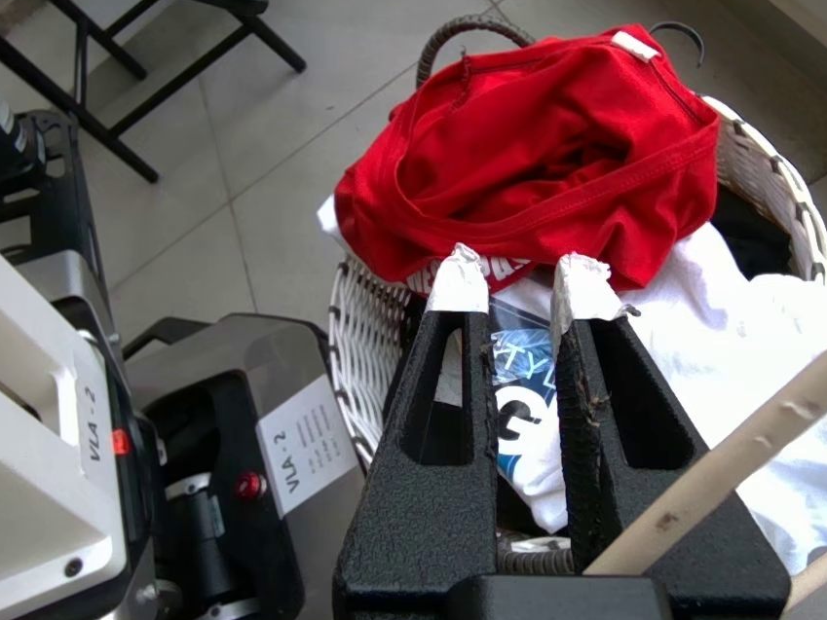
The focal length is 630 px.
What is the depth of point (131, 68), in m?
1.56
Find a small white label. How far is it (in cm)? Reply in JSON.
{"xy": [301, 429], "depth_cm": 59.6}
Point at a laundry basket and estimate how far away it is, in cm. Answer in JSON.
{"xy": [370, 303], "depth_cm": 55.2}
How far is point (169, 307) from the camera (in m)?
1.19
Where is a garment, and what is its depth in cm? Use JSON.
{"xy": [539, 160], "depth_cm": 39.0}
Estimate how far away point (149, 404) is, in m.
0.71
